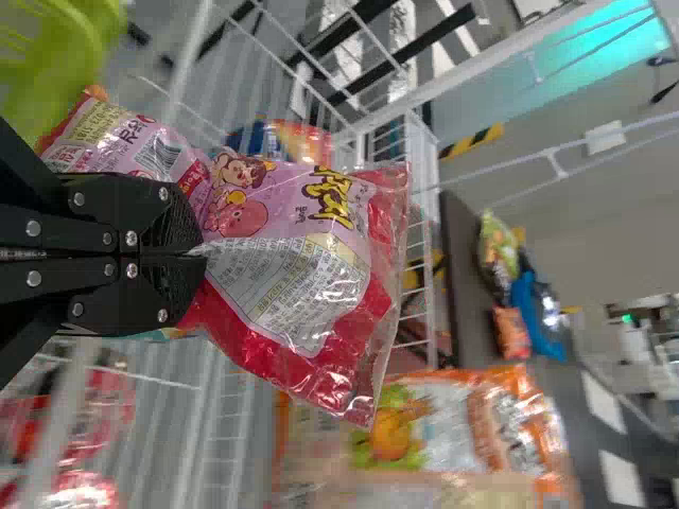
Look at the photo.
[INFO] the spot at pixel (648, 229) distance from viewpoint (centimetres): 150.4
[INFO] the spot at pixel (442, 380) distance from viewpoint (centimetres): 32.7
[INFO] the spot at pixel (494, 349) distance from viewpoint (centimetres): 123.2
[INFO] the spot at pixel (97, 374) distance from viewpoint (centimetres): 57.7
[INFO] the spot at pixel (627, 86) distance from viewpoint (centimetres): 162.2
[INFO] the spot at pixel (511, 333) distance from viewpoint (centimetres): 126.5
